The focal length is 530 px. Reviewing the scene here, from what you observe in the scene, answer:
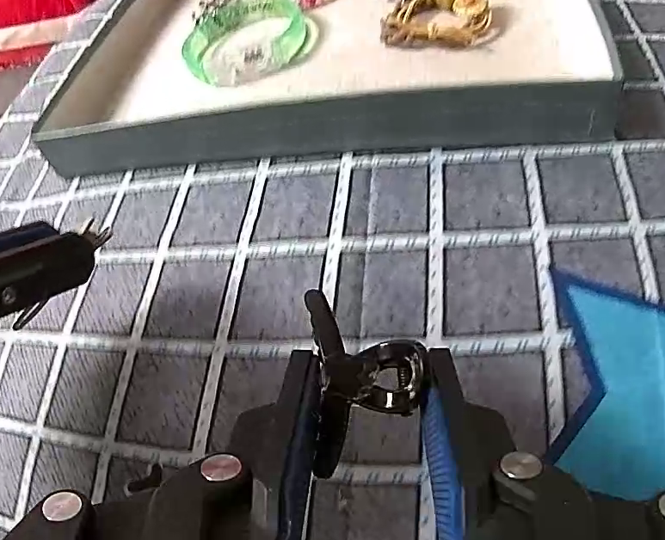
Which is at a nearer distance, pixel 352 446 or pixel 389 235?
pixel 352 446

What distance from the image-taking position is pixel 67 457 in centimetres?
18.1

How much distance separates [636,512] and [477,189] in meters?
0.156

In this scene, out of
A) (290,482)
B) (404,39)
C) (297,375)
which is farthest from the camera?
(404,39)

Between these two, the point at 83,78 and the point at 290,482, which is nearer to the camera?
the point at 290,482

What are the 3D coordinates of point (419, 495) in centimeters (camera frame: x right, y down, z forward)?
(2.5, 6.9, 14.8)

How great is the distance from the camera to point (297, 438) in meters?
0.087

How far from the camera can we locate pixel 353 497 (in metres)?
0.153

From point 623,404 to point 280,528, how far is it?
4.93 inches

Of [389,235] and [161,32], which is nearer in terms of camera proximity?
[389,235]

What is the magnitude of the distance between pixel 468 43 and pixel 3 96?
4.330 ft

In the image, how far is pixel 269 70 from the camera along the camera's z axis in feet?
0.898

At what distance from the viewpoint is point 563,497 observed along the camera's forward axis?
0.067 metres

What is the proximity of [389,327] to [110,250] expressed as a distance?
13.8cm

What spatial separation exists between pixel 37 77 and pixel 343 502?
0.387 metres

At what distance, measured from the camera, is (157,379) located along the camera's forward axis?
19.1 cm

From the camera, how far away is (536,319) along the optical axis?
0.555 ft

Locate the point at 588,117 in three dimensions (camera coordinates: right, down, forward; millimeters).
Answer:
(103, -61, 190)

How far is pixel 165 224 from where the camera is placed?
0.767ft

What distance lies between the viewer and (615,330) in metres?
0.159

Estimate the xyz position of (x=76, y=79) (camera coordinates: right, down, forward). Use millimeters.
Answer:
(-157, -112, 279)

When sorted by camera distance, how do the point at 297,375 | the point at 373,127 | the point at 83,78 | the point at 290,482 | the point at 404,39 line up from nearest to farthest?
the point at 290,482 < the point at 297,375 < the point at 373,127 < the point at 404,39 < the point at 83,78

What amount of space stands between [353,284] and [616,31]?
20.6 centimetres
